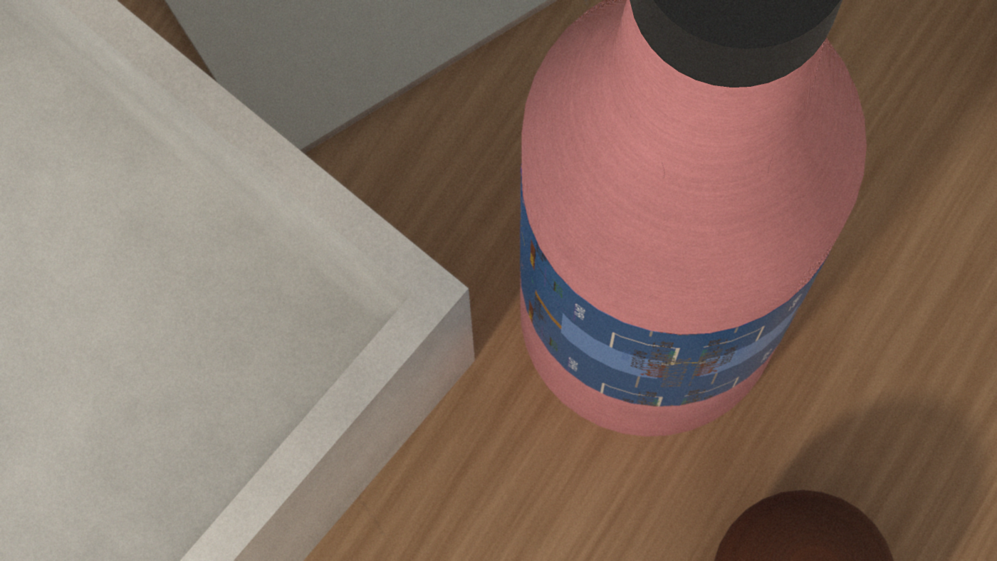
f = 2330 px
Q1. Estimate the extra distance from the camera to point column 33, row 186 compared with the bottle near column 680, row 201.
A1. Approximately 172mm.

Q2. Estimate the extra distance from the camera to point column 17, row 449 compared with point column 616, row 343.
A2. Approximately 89mm.

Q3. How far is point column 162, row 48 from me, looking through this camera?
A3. Approximately 477mm.

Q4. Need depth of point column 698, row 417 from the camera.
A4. Approximately 518mm.

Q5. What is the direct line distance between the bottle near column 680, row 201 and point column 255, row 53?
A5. Approximately 201mm.

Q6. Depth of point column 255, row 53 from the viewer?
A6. Approximately 551mm.

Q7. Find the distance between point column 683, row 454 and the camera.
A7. Approximately 533mm.

